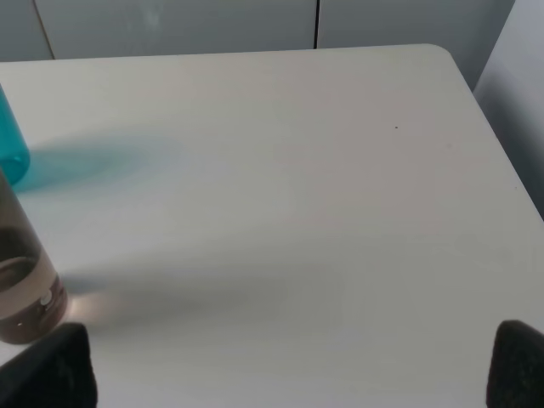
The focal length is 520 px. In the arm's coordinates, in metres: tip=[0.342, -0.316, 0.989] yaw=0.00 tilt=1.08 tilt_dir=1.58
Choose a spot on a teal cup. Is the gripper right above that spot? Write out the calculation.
Teal cup: at (11, 144)
Where the gripper would land: below the image
Error right in the image: about -0.239 m
Error up in the image: about 0.303 m
Image right, in the arm's axes = (cos(yaw), sin(yaw)) = (cos(0.00), sin(0.00)) = (1.000, 0.000)
Image up, in the arm's axes = (-sin(yaw), cos(yaw)) = (0.000, 1.000)
Move = error right * image right + error up * image up = -0.239 * (1.000, 0.000) + 0.303 * (0.000, 1.000) = (-0.239, 0.303) m
Goal = tip + move = (0.342, -0.316) + (-0.239, 0.303) = (0.103, -0.013) m
Length of the move = sqrt((-0.239)^2 + 0.303^2) = 0.386 m
Lined up (within 0.02 m)? 0.386 >= 0.02, so no
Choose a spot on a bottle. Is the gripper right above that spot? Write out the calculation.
Bottle: at (21, 271)
Where the gripper would land: below the image
Error right in the image: about -0.162 m
Error up in the image: about 0.132 m
Image right, in the arm's axes = (cos(yaw), sin(yaw)) = (cos(0.00), sin(0.00)) = (1.000, 0.000)
Image up, in the arm's axes = (-sin(yaw), cos(yaw)) = (0.000, 1.000)
Move = error right * image right + error up * image up = -0.162 * (1.000, 0.000) + 0.132 * (0.000, 1.000) = (-0.162, 0.132) m
Goal = tip + move = (0.342, -0.316) + (-0.162, 0.132) = (0.180, -0.184) m
Length of the move = sqrt((-0.162)^2 + 0.132^2) = 0.209 m
Lined up (within 0.02 m)? 0.209 >= 0.02, so no
